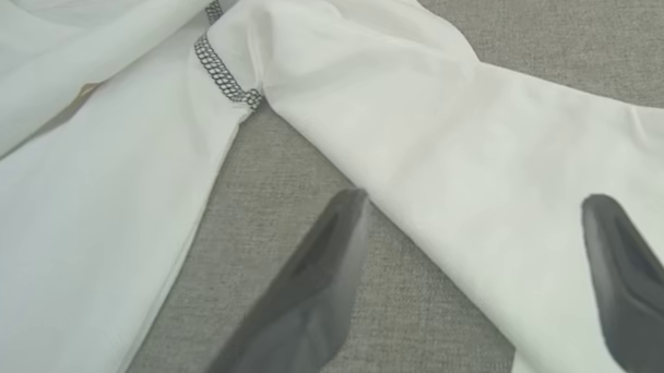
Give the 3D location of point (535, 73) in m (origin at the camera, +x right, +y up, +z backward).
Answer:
(0.084, 0.047, -0.213)

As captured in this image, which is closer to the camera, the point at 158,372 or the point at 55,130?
the point at 158,372

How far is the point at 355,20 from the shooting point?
0.239 m

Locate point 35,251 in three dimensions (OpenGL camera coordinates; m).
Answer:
(-0.102, -0.022, -0.217)

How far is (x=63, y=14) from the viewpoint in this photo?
1.043 feet

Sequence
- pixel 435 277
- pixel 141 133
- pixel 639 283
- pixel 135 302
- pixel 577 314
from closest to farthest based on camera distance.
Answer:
pixel 639 283, pixel 577 314, pixel 435 277, pixel 135 302, pixel 141 133

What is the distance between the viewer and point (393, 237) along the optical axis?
186mm

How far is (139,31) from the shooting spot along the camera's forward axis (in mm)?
254

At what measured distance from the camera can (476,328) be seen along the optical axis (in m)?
0.159

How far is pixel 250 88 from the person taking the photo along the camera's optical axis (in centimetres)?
24.2

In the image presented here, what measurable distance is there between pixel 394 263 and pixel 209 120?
0.351 ft

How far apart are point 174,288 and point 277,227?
0.039 meters

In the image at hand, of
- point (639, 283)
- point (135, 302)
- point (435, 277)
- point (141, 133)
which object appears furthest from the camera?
point (141, 133)

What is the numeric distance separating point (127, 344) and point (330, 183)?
82 mm

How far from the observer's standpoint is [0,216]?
228 mm

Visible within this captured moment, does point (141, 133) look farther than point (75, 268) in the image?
Yes

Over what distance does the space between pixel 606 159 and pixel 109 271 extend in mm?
176

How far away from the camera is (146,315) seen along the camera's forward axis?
0.641 ft

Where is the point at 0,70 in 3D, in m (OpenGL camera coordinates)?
(-0.161, 0.058, -0.302)

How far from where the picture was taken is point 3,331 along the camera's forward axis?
0.202m

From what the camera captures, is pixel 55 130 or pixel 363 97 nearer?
pixel 363 97

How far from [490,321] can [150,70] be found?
18.8cm

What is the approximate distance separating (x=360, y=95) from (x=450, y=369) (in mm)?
111
